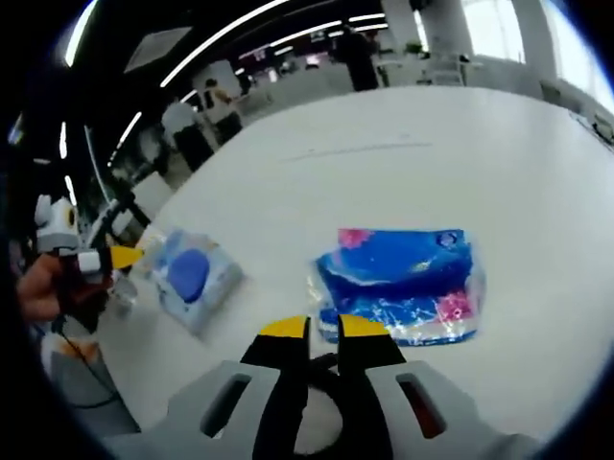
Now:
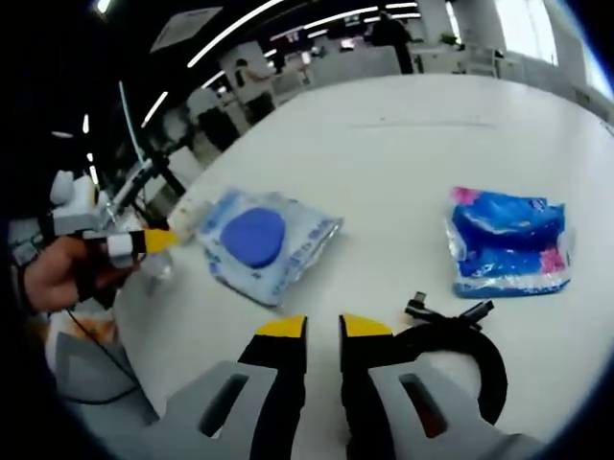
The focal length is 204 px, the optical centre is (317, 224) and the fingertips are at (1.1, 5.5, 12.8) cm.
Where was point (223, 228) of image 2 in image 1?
[169, 266]
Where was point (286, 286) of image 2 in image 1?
[200, 321]
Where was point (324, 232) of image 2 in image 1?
[226, 277]
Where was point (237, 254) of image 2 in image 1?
[177, 289]
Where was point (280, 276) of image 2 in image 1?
[199, 311]
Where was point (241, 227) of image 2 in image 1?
[181, 266]
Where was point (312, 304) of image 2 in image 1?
[219, 335]
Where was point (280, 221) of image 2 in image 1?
[206, 262]
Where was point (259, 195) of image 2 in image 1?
[195, 236]
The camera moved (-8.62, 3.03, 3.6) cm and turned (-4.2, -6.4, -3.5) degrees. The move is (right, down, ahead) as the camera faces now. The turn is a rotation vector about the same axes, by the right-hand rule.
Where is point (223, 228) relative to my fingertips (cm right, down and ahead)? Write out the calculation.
Match in image 1: (169, 266)
Lens distortion: too large to triangulate
Depth by eye ~ 26.4 cm
Right of the camera ~ -13.2 cm
Down from the camera ~ 0.5 cm
Offset = (right, down, depth) - fingertips = (-13.2, 0.5, 26.4) - (1.1, 5.5, 12.8) = (-14.3, -5.0, 13.6) cm
Between the fingers? no
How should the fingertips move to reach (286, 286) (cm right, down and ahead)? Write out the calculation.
Match in image 1: (200, 321)
Lens distortion: too large to triangulate
Depth by eye ~ 15.9 cm
Right of the camera ~ -2.5 cm
Down from the camera ~ 5.1 cm
Offset = (right, down, depth) - fingertips = (-2.5, 5.1, 15.9) - (1.1, 5.5, 12.8) = (-3.6, -0.4, 3.1) cm
Between the fingers? no
